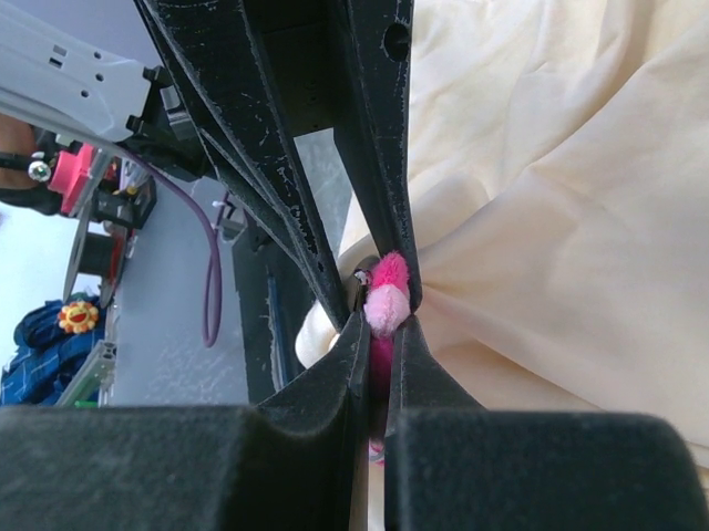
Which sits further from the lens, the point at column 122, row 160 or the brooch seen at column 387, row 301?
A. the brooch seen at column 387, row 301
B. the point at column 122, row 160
B
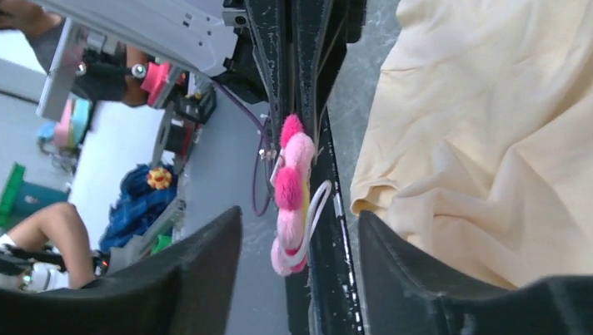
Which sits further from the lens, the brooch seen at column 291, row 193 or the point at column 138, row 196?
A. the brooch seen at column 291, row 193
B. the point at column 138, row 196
B
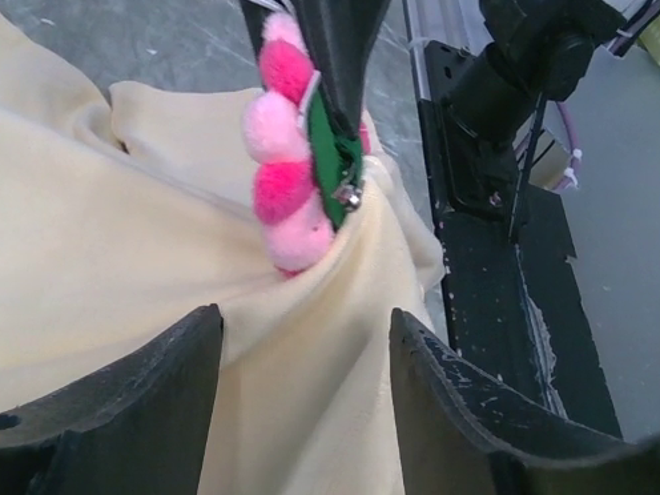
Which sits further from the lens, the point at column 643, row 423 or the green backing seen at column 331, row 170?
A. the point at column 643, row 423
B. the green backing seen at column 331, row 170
A
